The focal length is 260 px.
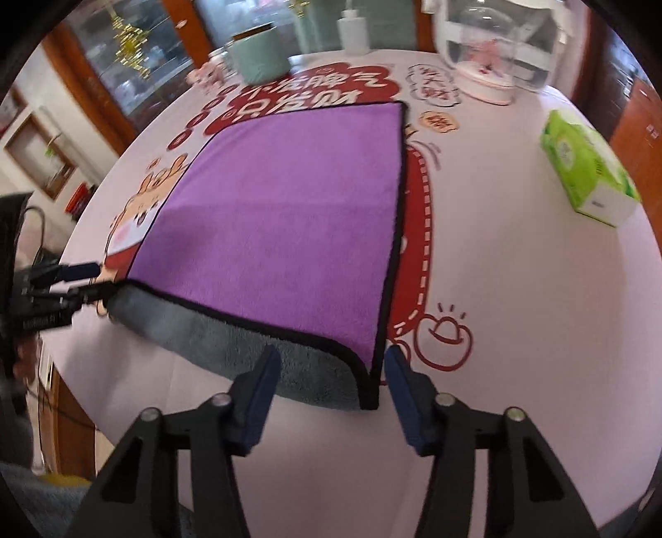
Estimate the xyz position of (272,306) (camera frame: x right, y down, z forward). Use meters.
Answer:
(-0.044, 0.016, 0.184)

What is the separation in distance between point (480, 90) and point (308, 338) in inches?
16.88

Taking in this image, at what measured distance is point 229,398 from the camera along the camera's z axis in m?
0.075

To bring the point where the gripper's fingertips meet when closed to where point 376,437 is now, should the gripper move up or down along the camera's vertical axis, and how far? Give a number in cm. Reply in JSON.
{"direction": "down", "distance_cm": 6.2}

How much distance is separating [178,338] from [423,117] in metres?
0.366

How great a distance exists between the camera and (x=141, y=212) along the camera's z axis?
284 mm

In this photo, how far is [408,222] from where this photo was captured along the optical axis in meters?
0.198

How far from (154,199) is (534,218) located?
0.472 metres

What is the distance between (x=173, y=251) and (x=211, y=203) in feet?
0.220

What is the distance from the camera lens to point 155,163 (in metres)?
0.342

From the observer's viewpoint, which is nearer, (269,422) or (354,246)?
(269,422)

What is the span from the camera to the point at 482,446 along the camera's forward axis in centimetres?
6.1

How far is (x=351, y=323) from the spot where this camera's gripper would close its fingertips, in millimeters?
44

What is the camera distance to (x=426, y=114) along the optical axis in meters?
0.262

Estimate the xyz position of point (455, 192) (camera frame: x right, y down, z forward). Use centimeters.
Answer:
(11.4, -8.5, 20.4)

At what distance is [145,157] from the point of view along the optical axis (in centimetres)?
37.5

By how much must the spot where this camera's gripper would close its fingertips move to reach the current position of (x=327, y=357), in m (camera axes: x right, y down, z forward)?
(-0.004, 0.009, 0.024)

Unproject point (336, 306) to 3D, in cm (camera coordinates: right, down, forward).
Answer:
(0.3, 1.6, 17.6)

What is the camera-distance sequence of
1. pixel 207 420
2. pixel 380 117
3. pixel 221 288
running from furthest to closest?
pixel 380 117 > pixel 221 288 > pixel 207 420

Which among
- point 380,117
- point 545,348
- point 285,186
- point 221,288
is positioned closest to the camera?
point 545,348

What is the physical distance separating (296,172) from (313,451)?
0.245 meters

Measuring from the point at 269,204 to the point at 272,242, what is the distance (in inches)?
1.79

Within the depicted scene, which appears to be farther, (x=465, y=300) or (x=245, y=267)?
(x=245, y=267)

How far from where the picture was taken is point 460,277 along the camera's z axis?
17.2 cm

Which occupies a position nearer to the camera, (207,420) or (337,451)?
(207,420)

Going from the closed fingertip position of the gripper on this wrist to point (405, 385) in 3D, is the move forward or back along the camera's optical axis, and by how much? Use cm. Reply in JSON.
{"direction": "back", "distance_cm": 4.2}

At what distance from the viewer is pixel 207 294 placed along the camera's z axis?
7.81 inches
